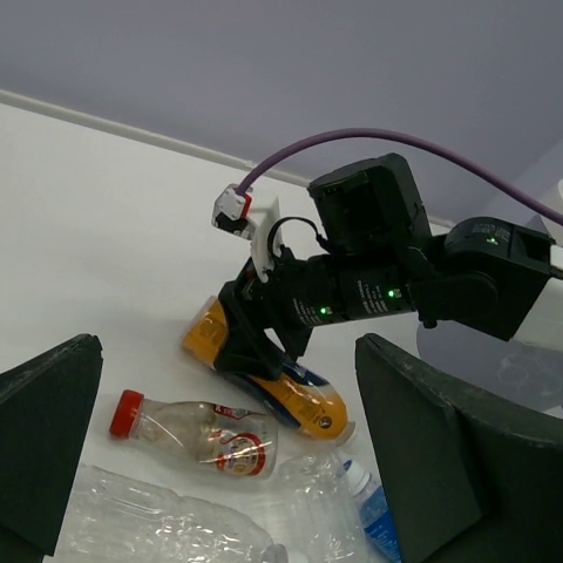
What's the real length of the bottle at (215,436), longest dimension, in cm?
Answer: About 14.0 centimetres, I think.
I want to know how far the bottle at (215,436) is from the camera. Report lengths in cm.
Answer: It's about 39.8 centimetres away.
